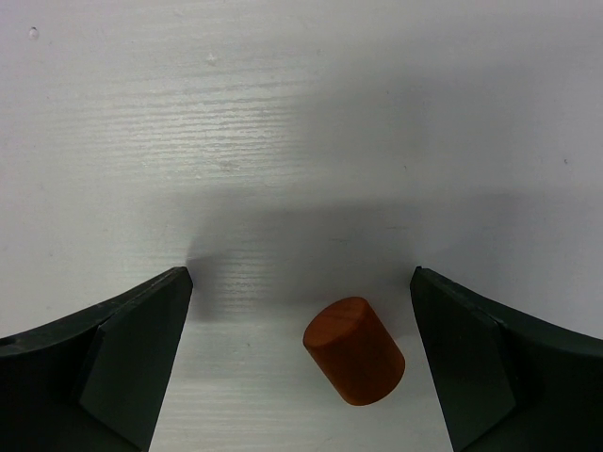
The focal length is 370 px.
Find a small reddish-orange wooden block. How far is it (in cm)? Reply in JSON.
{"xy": [349, 341], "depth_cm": 13.0}
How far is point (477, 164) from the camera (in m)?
0.138
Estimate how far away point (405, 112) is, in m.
0.135
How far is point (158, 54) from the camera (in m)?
0.134
